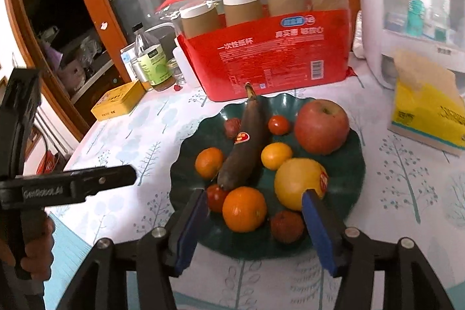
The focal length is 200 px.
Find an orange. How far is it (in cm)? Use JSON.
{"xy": [244, 208], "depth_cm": 17.7}
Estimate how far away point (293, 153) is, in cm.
25.5
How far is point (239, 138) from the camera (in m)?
0.25
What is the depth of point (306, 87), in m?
0.35
